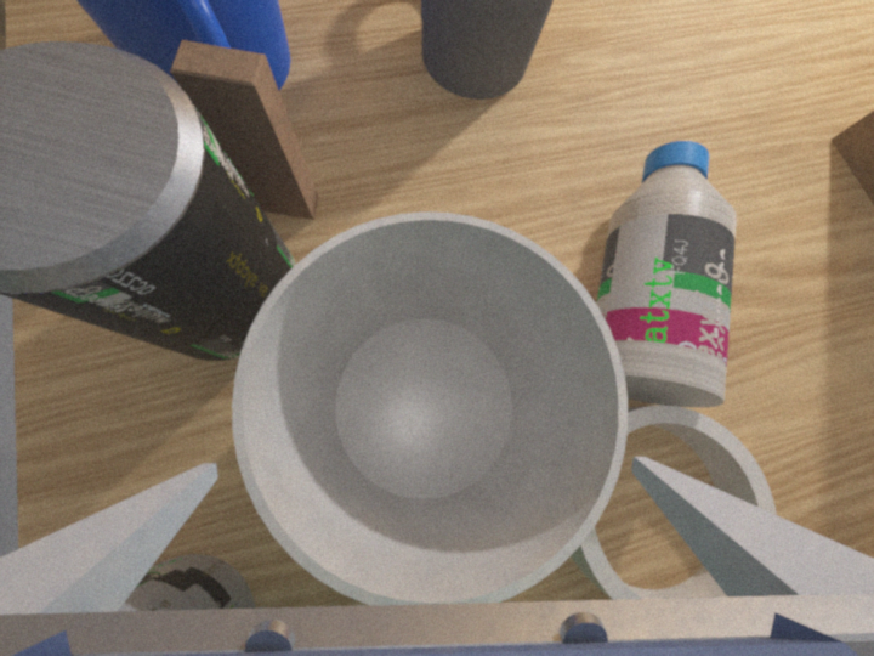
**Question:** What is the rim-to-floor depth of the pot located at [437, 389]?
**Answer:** Roughly 7.7cm

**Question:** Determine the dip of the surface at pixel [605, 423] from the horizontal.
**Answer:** Roughly 89 deg

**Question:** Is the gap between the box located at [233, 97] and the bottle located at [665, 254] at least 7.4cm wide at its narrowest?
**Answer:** Yes

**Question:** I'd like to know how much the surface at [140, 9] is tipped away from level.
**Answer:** Roughly 88 deg

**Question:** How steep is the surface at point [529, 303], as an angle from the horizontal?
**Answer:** Roughly 83 deg

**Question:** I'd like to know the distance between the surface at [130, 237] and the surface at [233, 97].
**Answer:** Roughly 7.2cm

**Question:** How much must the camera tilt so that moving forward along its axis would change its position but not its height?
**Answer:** Roughly 75 deg

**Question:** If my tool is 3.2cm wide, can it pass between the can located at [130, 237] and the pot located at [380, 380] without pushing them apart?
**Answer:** No

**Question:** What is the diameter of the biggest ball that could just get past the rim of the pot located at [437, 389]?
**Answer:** Roughly 11.4cm

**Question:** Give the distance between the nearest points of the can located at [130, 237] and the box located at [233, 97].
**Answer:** Roughly 1.0cm

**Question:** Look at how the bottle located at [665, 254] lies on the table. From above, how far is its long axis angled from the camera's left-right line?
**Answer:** Roughly 76 deg

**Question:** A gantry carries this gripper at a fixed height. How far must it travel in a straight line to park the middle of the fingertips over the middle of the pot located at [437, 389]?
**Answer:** Roughly 2.1cm

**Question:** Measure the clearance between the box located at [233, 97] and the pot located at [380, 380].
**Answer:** Roughly 5.7cm

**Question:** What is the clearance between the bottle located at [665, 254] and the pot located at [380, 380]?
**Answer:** Roughly 2.0cm

